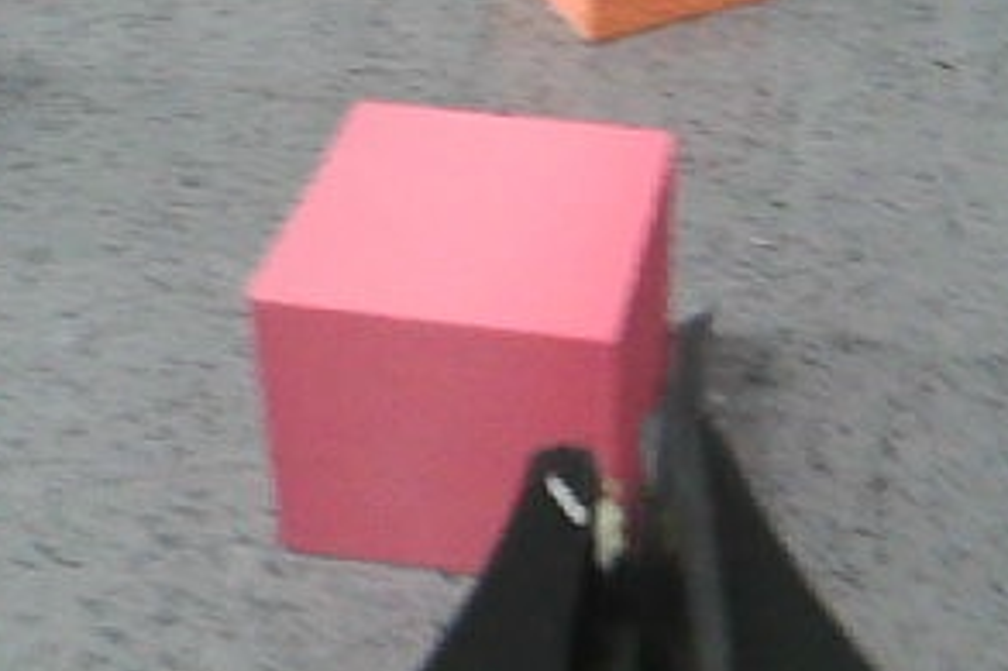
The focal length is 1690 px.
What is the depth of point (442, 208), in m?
0.297
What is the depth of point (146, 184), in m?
0.406
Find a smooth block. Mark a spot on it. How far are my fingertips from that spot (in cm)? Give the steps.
Where the fingertips would meet: at (644, 573), depth ≈ 11.7 cm
Smooth block: at (455, 301), depth ≈ 27.5 cm
Forward = object depth − fingertip depth = 27.5 − 11.7 = 15.8 cm
Right of the fingertips ≈ -2.7 cm
Down from the fingertips ≈ -0.1 cm
Total distance = √(forward² + right² + down²) = √(15.8² + (-2.7)² + (-0.1)²) = 16.0 cm
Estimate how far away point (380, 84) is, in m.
0.444
